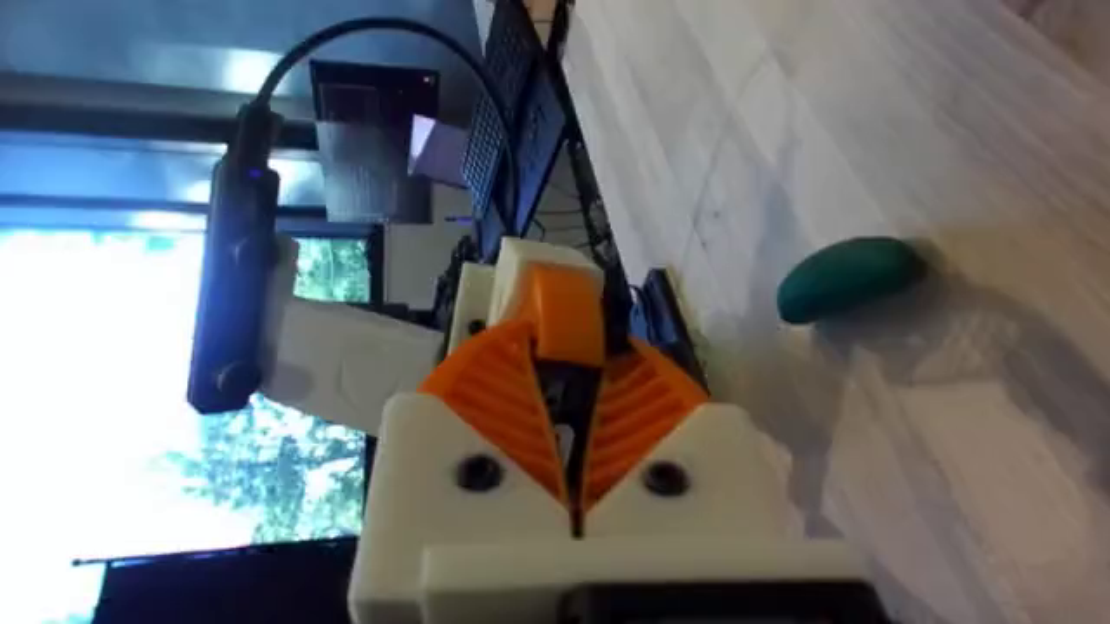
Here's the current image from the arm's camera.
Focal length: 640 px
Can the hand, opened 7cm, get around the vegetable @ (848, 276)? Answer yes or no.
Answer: yes
